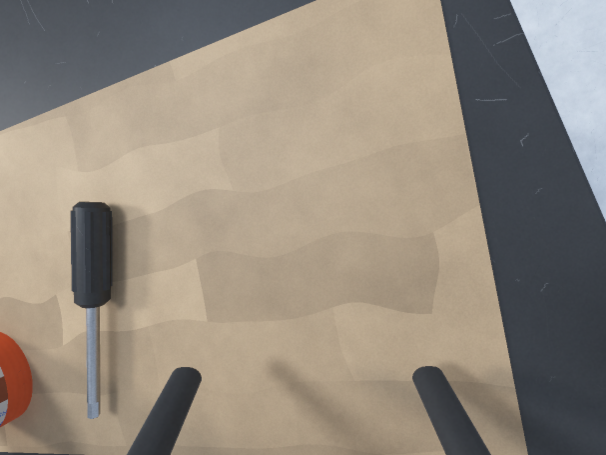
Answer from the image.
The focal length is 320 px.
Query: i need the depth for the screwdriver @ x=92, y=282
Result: Close to 17.8 cm.
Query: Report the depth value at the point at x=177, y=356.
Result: Looks like 18.5 cm.
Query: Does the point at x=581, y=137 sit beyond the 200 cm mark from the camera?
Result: no
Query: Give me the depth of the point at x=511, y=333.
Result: It's roughly 13.8 cm from the lens.
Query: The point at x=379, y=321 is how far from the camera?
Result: It's roughly 15.2 cm from the lens.
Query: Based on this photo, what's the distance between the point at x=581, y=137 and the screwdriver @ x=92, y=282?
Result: It's about 112.8 cm.
